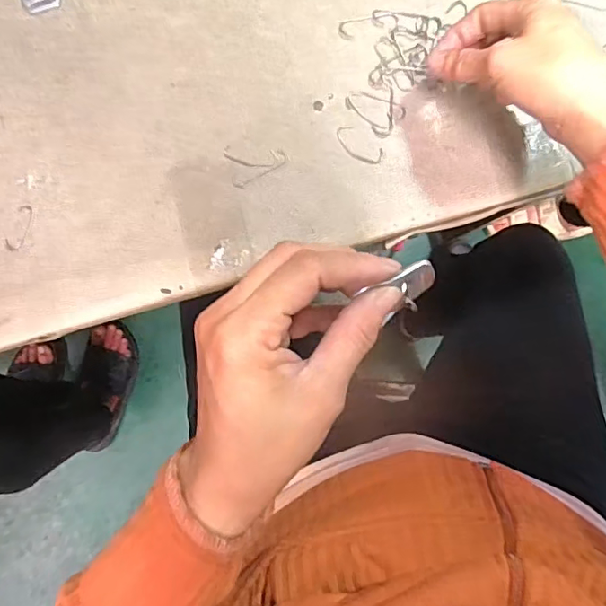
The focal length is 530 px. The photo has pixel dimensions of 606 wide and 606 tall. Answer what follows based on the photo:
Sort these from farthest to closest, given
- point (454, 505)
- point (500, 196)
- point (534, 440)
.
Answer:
point (534, 440), point (500, 196), point (454, 505)

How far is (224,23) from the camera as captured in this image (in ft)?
1.246

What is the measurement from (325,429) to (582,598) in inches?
6.40

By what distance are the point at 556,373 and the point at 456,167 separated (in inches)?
9.09

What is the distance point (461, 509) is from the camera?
330 millimetres

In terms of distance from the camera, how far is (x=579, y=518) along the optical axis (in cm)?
38.0

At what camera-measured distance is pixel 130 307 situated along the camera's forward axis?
0.379 meters

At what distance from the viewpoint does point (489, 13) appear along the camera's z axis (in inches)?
12.31

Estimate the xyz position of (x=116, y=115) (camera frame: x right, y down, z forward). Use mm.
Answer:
(-140, -140, 380)

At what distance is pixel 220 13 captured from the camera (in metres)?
0.379

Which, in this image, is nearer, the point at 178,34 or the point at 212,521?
the point at 212,521

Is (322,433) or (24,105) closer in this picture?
(322,433)

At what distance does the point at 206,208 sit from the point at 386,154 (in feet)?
0.447

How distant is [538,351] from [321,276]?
360mm

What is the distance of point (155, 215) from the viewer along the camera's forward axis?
378 millimetres

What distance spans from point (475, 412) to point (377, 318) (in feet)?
1.065

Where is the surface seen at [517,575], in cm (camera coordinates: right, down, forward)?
(10.3, 13.0, 26.6)

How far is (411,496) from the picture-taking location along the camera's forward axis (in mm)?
338

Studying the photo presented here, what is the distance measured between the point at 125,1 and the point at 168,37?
0.149ft

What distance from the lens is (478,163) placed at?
0.374 m

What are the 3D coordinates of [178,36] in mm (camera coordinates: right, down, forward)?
(-94, -202, 381)

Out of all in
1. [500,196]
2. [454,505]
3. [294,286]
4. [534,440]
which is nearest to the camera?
[294,286]

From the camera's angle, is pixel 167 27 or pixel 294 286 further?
pixel 167 27
